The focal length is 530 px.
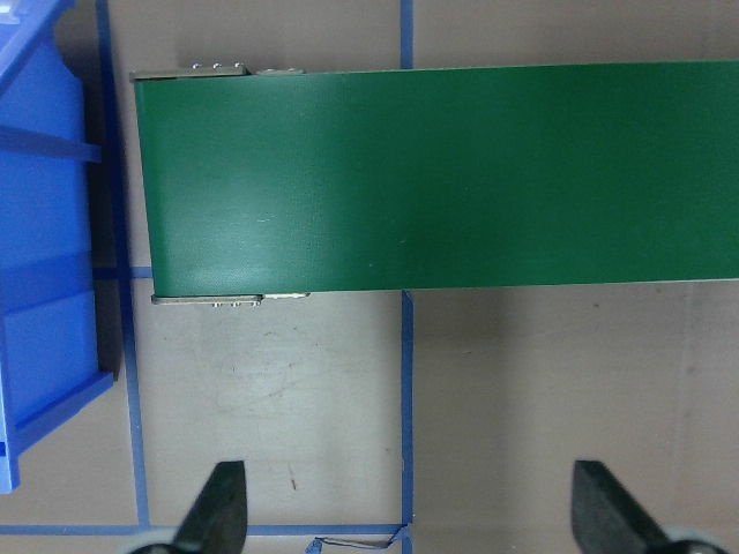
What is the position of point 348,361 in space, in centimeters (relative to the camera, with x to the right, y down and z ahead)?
(-2.2, 7.3, 45.2)

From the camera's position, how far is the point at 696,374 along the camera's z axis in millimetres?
454

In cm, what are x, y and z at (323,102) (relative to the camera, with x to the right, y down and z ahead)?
(-3.4, -11.6, 35.5)

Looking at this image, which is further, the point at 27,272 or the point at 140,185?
the point at 140,185

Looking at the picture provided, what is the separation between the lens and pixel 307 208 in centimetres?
36.6

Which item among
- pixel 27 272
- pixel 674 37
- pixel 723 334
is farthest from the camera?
pixel 723 334

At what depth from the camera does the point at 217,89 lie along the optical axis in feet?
1.161

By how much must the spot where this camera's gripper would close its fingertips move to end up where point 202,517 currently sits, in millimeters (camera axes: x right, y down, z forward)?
(-49, -6, -45)

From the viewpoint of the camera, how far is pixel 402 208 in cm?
36.5

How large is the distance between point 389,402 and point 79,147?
1.033 feet

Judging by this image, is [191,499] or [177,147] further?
[191,499]

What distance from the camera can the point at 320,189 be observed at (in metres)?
0.364

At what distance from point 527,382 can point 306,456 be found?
201 millimetres

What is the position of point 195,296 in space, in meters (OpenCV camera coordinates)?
(-0.126, 0.014, 0.375)

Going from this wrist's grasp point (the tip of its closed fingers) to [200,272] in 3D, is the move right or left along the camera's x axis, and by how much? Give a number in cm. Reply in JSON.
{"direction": "left", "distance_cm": 13.3}

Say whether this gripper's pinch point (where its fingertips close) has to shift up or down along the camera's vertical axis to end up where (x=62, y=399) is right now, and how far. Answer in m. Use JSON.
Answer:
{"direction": "down", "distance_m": 0.031}

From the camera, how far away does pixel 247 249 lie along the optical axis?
0.370 meters

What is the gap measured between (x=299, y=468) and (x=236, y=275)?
0.643 ft

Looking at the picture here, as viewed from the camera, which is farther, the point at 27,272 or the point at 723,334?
the point at 723,334

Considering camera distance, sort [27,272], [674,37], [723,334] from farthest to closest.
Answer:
1. [723,334]
2. [674,37]
3. [27,272]

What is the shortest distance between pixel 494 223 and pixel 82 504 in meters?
0.432

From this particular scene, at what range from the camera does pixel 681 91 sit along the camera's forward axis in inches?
13.84

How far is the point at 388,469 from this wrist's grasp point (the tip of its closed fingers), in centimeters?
32.6

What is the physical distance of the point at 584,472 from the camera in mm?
138

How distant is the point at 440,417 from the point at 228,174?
265 mm

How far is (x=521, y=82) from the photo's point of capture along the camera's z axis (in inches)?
13.85

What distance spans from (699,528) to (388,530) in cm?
27.9
